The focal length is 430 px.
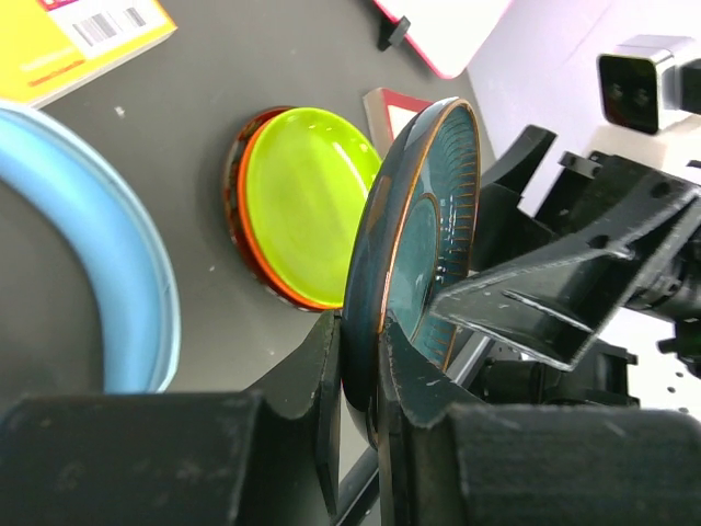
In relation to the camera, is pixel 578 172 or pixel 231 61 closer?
pixel 578 172

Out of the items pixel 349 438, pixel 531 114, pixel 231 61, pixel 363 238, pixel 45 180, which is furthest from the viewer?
pixel 531 114

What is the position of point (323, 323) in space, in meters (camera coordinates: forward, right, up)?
(0.127, -0.010, -0.018)

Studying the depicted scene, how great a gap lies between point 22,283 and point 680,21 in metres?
0.68

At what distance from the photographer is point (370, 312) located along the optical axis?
0.11 metres

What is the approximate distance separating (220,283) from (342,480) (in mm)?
185

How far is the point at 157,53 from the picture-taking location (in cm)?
27.0

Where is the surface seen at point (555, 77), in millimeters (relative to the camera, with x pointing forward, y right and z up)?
(589, 278, 259)

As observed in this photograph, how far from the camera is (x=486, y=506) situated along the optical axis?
30mm

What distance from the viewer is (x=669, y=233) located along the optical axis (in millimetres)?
184

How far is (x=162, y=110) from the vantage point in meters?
0.27

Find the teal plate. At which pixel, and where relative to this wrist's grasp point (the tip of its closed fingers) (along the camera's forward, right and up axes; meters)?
[422, 252], offset (0.043, 0.029, 0.024)

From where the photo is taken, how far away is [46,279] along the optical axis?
20.9 cm

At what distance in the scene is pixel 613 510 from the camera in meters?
0.03

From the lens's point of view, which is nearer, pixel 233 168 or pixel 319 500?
pixel 319 500

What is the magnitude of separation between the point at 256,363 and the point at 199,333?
47 millimetres

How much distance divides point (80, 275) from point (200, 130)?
0.12 meters

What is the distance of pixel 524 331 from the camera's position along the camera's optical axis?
0.21 metres
